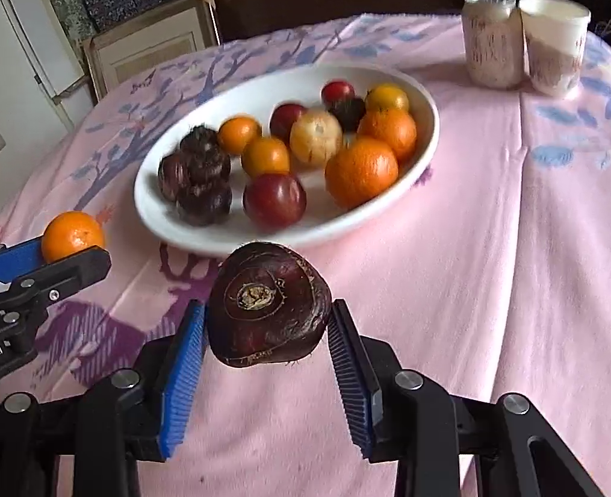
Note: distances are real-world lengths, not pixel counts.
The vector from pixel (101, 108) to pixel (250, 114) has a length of 40.3 cm.
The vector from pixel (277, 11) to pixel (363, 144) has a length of 108.6 cm.
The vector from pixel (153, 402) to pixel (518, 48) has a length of 38.6 cm.
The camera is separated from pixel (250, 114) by 37.0 cm.
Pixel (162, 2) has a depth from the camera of 114.0 cm.
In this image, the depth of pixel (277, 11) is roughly 103.4 cm.
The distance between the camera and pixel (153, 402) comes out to 7.1 cm.
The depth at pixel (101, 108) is 58.2 cm.
